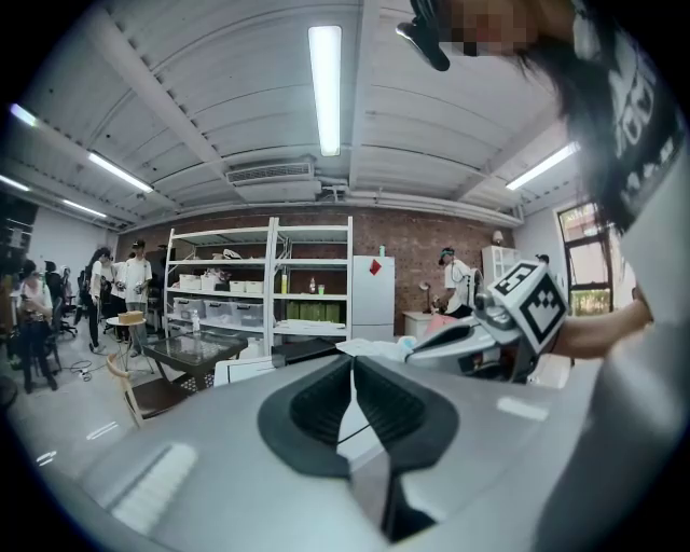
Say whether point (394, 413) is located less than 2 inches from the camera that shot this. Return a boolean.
false
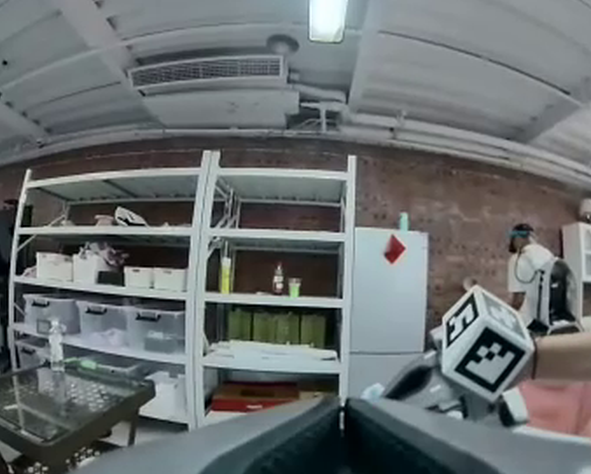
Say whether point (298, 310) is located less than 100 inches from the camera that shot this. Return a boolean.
true
